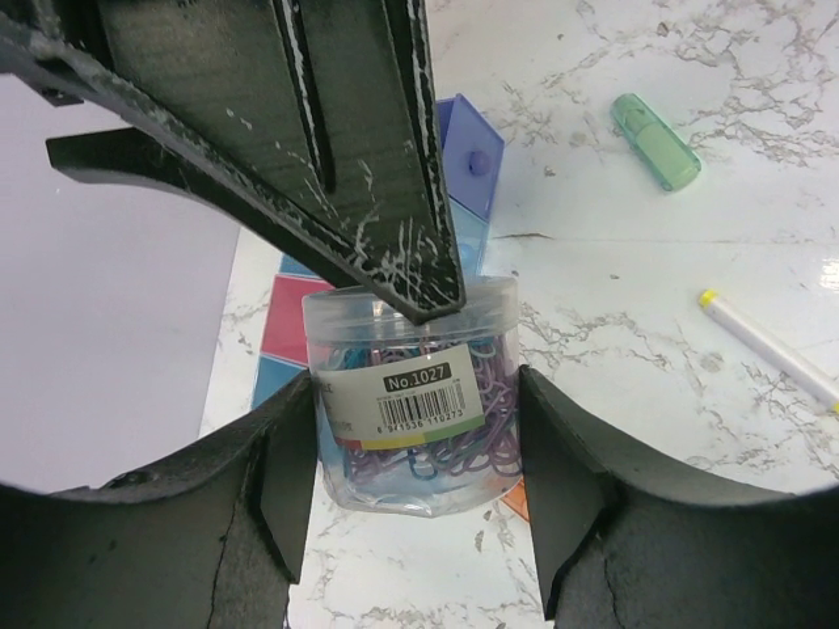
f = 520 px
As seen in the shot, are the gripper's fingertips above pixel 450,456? Yes.
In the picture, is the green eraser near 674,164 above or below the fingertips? In the picture, the green eraser near 674,164 is above the fingertips.
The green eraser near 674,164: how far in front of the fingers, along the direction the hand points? I'd say 8.5 inches.
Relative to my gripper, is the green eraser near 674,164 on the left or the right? For the green eraser near 674,164, it's right.
